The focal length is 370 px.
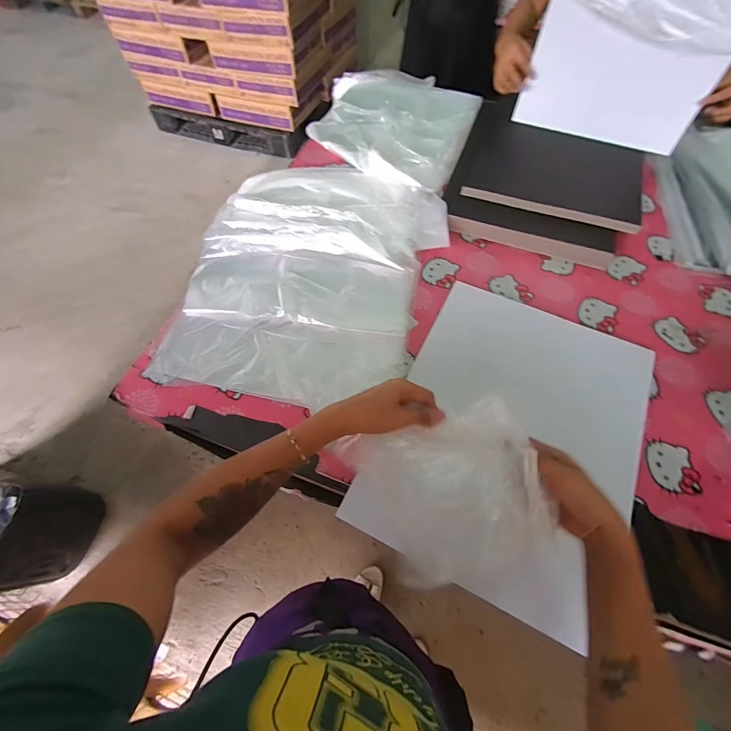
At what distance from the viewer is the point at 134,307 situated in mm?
1785

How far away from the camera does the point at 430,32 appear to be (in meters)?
1.641

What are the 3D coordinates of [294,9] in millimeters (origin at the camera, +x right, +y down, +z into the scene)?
(-402, -2031, 2092)

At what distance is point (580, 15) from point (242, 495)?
1.147 metres

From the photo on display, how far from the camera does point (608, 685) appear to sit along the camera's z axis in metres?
0.332

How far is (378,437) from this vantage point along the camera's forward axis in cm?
44.9

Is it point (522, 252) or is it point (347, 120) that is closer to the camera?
point (522, 252)

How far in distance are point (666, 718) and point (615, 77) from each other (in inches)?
45.65

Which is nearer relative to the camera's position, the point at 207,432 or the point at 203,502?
the point at 203,502

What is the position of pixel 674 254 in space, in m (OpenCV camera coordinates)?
(0.687, -0.247, 0.817)

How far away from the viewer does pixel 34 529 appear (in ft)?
3.727

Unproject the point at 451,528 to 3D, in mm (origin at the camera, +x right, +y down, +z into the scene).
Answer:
(90, 169, 381)

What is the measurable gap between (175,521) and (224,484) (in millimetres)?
52

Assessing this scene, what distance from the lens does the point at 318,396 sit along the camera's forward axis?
1.703 feet

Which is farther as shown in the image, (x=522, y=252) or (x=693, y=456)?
(x=522, y=252)

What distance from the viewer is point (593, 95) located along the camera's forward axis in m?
0.893

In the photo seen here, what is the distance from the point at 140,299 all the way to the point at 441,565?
191.6 cm

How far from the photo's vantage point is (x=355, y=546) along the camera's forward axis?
1.361 m

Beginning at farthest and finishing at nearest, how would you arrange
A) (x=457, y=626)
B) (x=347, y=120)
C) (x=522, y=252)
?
(x=457, y=626) > (x=347, y=120) > (x=522, y=252)

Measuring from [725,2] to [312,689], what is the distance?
123.1cm

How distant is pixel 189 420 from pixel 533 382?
57.4 cm

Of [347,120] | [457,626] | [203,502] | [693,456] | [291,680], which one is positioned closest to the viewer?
[291,680]

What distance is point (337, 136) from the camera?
104.4cm
